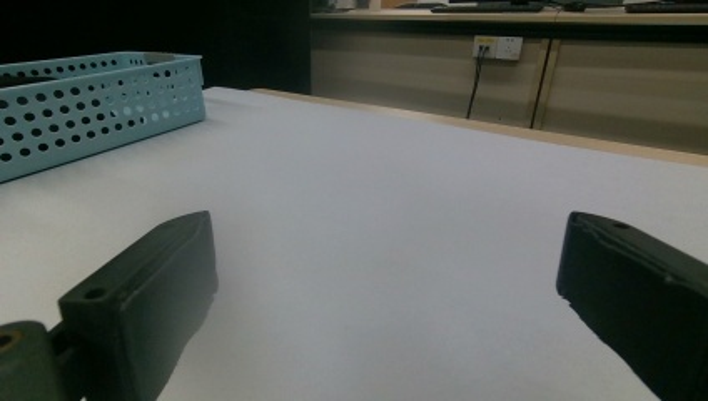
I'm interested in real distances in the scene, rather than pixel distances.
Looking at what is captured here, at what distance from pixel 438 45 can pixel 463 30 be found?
0.109m

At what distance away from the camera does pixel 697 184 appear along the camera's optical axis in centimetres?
30.7

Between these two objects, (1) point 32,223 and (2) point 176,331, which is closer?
(2) point 176,331

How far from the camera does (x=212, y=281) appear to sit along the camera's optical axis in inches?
3.50

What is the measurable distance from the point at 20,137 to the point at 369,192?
13.42 inches

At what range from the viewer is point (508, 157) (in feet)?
1.208

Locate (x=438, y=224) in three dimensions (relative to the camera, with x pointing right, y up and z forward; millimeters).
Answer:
(63, -18, 269)

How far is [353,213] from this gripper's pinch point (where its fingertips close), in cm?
17.4

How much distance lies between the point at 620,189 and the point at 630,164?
0.064m

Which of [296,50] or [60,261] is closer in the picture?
[60,261]

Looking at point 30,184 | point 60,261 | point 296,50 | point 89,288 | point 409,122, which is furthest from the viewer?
point 296,50

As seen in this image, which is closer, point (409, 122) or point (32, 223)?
point (32, 223)

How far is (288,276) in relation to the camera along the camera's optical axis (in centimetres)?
22.6

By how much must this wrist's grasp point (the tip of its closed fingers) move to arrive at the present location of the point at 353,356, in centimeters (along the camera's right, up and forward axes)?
(-0.9, -6.9, 6.3)

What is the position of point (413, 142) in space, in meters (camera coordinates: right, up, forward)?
(0.067, 0.064, 0.408)

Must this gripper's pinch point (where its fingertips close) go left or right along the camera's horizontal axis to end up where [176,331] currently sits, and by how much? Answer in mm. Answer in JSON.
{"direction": "left", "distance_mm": 44}

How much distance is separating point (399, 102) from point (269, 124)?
1241 mm

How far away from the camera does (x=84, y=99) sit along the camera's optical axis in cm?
37.8

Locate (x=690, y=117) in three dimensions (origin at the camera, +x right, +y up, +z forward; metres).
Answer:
(1.087, 0.265, 1.165)

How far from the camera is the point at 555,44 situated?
1.261 metres

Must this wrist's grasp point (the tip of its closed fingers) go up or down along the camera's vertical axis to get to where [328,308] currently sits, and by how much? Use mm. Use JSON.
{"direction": "down", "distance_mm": 54}

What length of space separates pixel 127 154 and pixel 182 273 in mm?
407

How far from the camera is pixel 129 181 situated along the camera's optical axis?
1.143 feet

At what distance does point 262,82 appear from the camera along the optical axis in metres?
1.231

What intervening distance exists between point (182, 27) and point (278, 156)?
0.753 m

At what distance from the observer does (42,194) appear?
13.05 inches

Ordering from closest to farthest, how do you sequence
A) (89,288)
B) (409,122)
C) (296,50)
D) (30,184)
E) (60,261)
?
(89,288)
(60,261)
(30,184)
(409,122)
(296,50)
